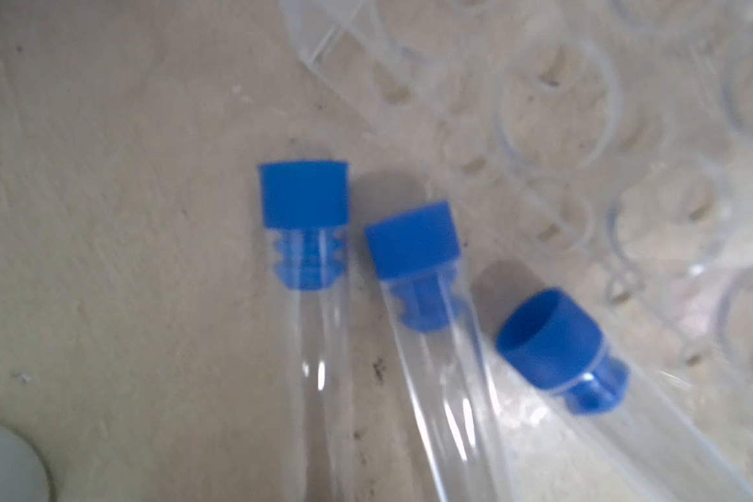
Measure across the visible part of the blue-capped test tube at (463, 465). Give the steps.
Real size: about 1.6 cm
Edges: (432, 474), (505, 454)
Size in pixels = sqrt((505 - 432)^2 + (474 - 454)^2) = 76 px
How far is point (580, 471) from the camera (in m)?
0.092
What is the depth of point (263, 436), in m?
0.093
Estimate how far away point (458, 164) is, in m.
0.084
